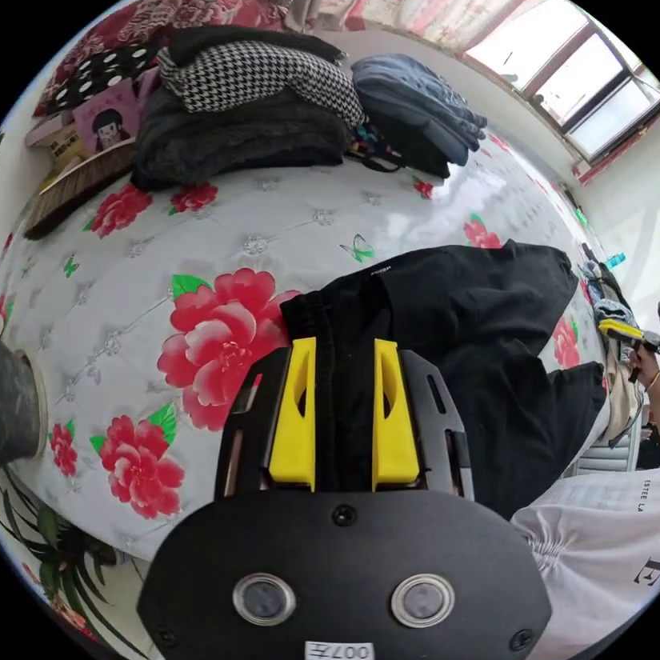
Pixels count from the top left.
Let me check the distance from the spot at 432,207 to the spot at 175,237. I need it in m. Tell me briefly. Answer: The distance separating the spot at 432,207 and the spot at 175,237 is roughly 0.484 meters.
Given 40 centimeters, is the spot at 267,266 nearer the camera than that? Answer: Yes.
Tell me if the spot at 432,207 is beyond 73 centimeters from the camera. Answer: No.
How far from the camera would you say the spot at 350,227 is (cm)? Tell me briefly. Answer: From where the picture was taken, the spot at 350,227 is about 34.2 centimeters away.
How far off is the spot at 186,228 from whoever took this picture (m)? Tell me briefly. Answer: The range from the camera to the spot at 186,228 is 0.285 meters.
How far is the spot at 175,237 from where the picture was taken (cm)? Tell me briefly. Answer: Looking through the camera, the spot at 175,237 is about 27.7 centimeters away.
